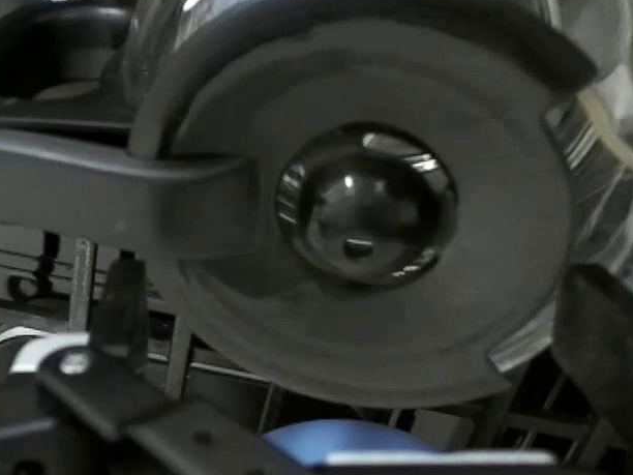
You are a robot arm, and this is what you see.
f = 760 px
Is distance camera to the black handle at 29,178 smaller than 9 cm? no
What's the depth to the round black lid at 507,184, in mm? 161
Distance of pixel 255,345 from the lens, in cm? 18.9
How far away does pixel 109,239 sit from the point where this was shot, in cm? 17.3
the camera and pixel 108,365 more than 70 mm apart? yes
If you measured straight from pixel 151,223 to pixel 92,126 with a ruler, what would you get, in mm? 26
